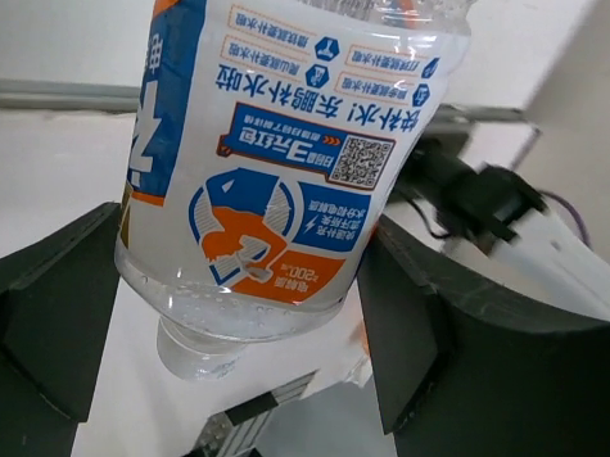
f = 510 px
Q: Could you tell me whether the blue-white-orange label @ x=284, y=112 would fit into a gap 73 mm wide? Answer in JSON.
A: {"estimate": true}
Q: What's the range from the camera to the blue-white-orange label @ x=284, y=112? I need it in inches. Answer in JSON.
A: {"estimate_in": 3.9}
